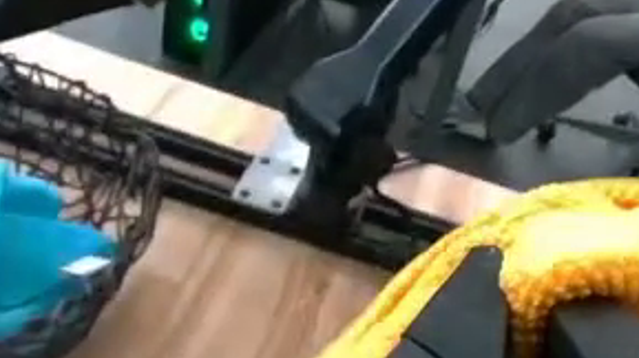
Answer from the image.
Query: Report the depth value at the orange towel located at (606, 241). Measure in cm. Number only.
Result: 8.7
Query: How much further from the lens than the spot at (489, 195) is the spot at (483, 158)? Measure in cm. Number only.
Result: 160.5
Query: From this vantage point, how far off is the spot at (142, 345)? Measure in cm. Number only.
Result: 57.0
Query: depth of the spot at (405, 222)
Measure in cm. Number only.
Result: 69.6
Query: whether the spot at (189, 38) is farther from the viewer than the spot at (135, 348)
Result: yep
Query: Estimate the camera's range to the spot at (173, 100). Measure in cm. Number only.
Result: 81.3
